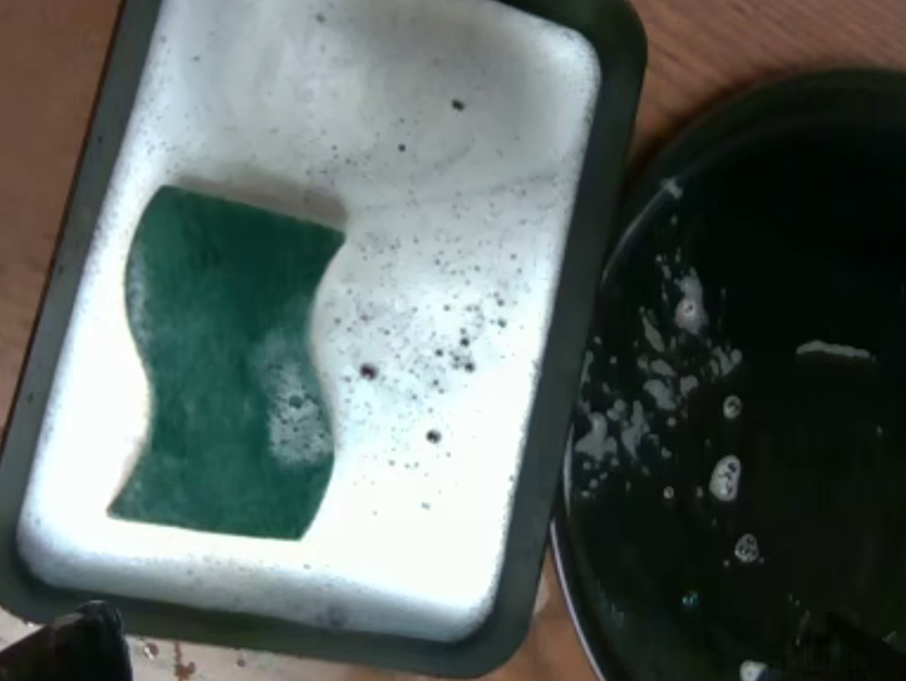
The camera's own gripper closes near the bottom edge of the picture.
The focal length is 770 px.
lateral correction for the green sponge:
left
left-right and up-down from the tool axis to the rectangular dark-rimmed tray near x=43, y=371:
left 141 mm, down 41 mm
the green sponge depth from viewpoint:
266 mm
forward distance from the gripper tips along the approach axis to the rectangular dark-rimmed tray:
164 mm
